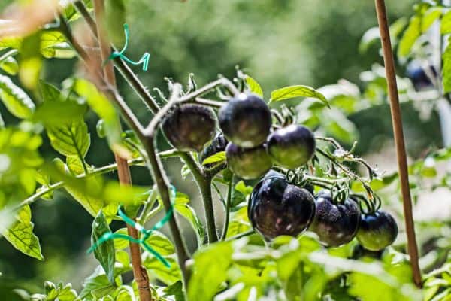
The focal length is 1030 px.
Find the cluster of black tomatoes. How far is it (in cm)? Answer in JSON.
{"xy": [275, 188], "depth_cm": 81.6}
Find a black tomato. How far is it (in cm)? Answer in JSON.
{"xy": [279, 208], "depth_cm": 80.4}
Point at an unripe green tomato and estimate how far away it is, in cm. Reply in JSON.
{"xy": [247, 161], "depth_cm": 74.1}
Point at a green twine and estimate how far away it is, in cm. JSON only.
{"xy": [140, 229], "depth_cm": 74.9}
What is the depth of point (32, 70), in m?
0.621
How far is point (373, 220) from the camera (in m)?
0.903
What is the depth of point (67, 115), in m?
0.617
